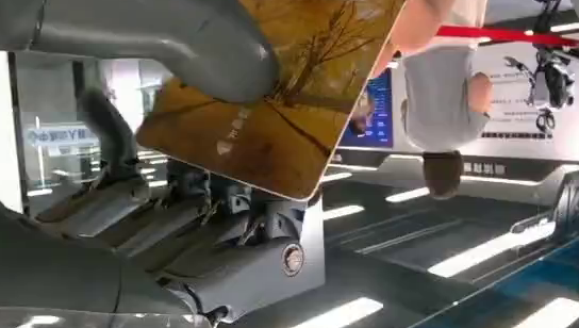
the surface at (458,142) distance to camera (meters) ... 2.23
the surface at (510,147)/the surface at (440,69) closer to camera ... surface at (440,69)
3D distance between the surface at (442,189) and the surface at (510,147) (meters) ... 5.10
the surface at (436,91) camera range (meters) ... 2.20
the surface at (455,50) z distance from camera (meters) ... 2.17
the surface at (442,189) depth (from camera) (meters) ... 2.32
